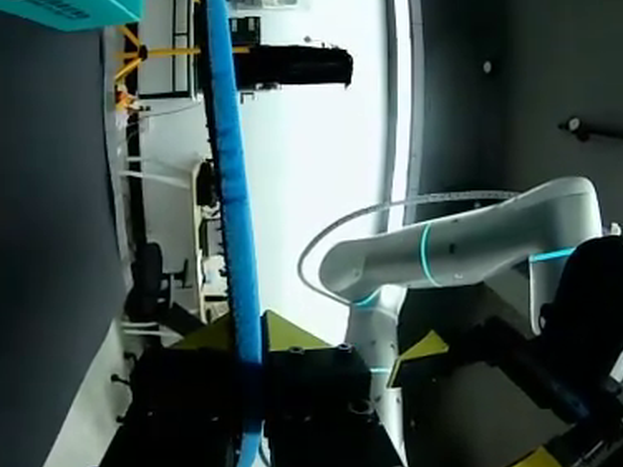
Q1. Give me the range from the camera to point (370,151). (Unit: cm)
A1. 332.3

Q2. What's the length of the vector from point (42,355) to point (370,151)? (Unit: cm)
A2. 322.8

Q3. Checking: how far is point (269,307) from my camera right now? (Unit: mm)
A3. 3668

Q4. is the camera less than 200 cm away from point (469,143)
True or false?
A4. false

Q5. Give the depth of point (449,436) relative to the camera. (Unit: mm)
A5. 3313

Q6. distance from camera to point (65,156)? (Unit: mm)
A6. 521

